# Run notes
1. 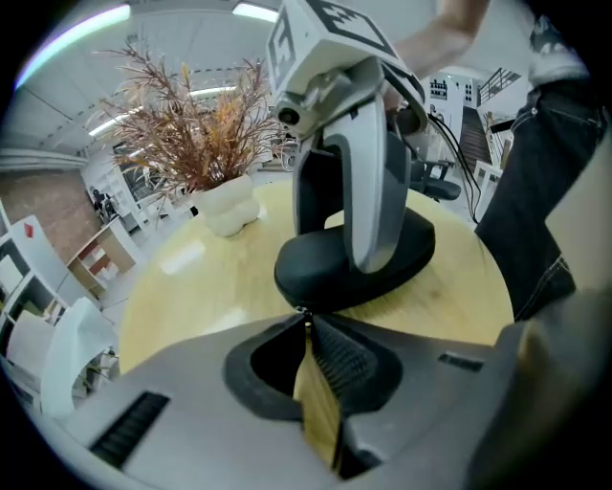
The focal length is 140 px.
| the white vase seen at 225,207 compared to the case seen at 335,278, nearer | the case |
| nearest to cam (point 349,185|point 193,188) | point 349,185 |
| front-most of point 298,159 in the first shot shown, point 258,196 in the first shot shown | point 298,159 in the first shot shown |
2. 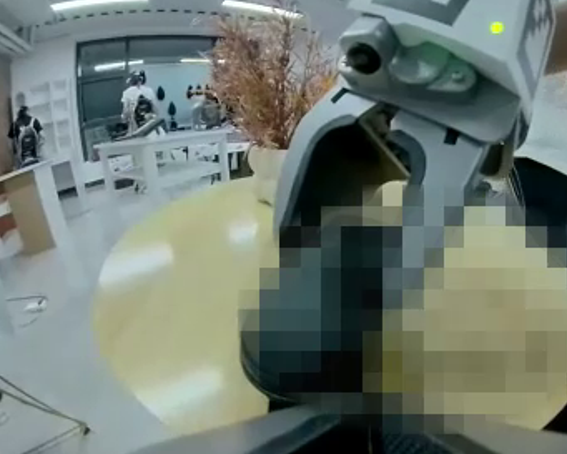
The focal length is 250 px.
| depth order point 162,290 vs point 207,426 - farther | point 162,290 |
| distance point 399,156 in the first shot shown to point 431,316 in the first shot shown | 13 centimetres |
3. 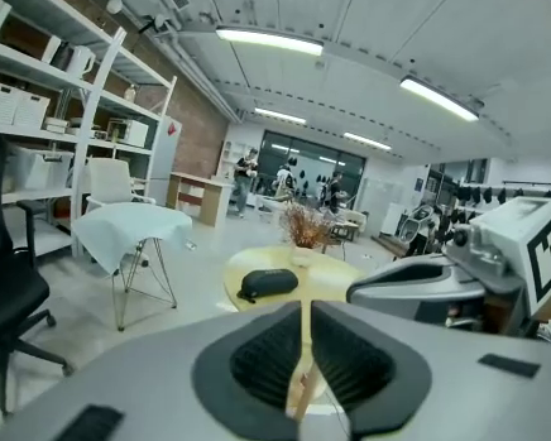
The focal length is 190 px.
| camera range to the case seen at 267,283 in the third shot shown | 48 centimetres |
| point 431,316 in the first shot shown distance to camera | 9 centimetres |
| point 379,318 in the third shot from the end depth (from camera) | 10 centimetres |
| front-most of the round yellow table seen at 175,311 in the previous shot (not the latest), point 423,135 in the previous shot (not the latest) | point 423,135 in the previous shot (not the latest) |
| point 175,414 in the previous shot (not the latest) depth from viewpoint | 11 centimetres |
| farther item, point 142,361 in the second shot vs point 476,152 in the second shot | point 142,361 in the second shot |
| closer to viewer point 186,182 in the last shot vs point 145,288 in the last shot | point 145,288 in the last shot |
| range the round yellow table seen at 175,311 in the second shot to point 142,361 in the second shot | 5 centimetres |
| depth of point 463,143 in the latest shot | 257 centimetres |
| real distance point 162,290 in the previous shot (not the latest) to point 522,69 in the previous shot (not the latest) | 26 centimetres |
